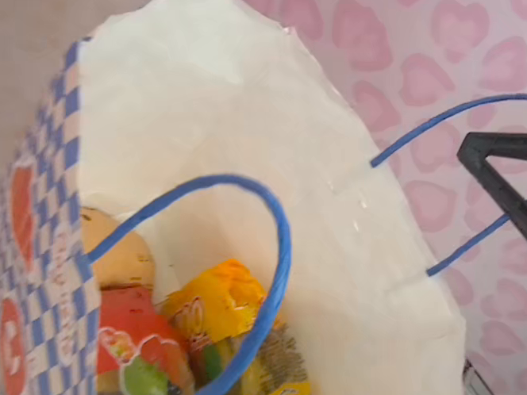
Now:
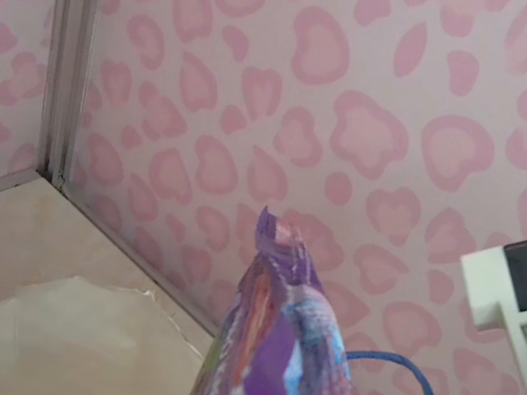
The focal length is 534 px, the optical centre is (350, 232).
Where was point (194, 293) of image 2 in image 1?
hidden
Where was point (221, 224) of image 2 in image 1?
out of view
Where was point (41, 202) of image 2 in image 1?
out of view
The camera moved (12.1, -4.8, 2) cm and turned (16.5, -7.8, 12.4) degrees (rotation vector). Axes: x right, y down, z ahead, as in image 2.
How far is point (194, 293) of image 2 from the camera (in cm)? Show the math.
Match in image 1: hidden, so can't triangulate
Estimated depth ≈ 76.1 cm
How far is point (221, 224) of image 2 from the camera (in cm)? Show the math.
Match in image 1: out of view, so can't triangulate
Estimated depth ≈ 68.9 cm
